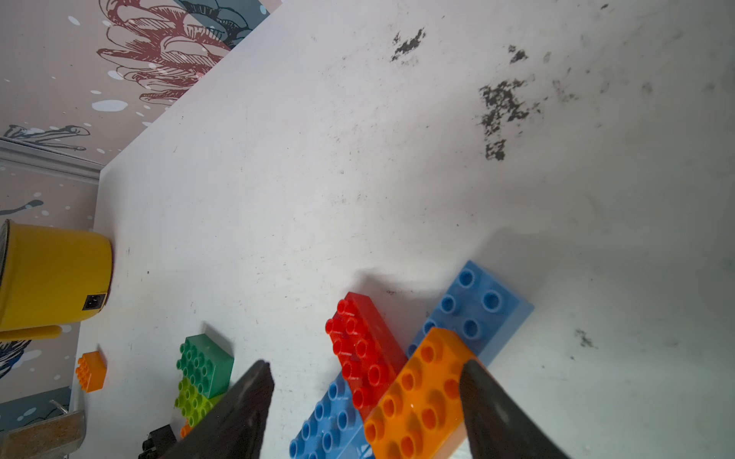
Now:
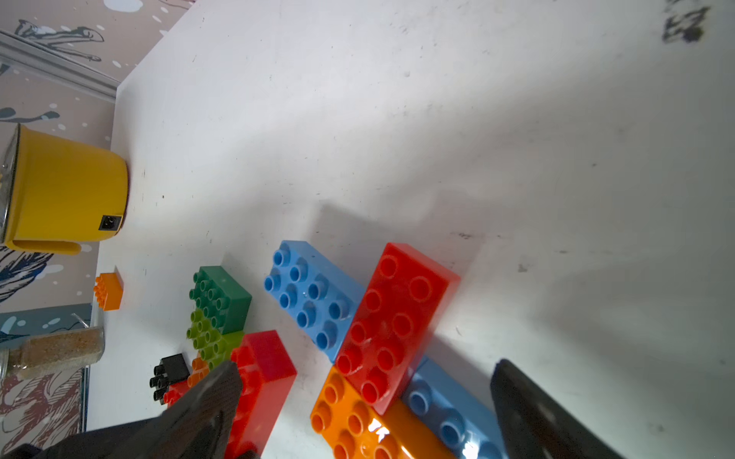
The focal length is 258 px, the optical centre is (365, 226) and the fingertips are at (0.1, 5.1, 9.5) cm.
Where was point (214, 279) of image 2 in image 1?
[198, 347]
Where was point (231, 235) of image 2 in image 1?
[213, 304]
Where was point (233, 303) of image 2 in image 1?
[217, 368]
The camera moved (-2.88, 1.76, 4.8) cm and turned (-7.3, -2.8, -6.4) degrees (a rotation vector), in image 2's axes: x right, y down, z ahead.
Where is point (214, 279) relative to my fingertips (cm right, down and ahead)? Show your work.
In image 1: (198, 347)
Lens distortion: small, but non-square pixels can throw off triangulation
Depth by eye: about 23.7 cm
Right of the camera: about -13.9 cm
Down from the camera: about 4.5 cm
From the fingertips = (right, down, depth) - fingertips = (-13.9, 4.5, 23.7) - (0.1, 5.1, 9.5) = (-14.0, -0.6, 14.2) cm
Would closing now pinch that exact spot? no
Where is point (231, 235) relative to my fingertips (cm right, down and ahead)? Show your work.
In image 1: (213, 304)
Lens distortion: small, but non-square pixels can throw off triangulation
Depth by eye: about 26.0 cm
Right of the camera = (x - centre x) * depth / focal length = (231 - 365) * 26.0 / 258 = -13.5 cm
Down from the camera = (y - centre y) * depth / focal length = (235 - 226) * 26.0 / 258 = 0.9 cm
From the fingertips = (right, down, depth) - fingertips = (-13.5, 0.9, 26.0) - (0.1, 5.1, 9.5) = (-13.6, -4.2, 16.5) cm
Would closing now pinch that exact spot? no
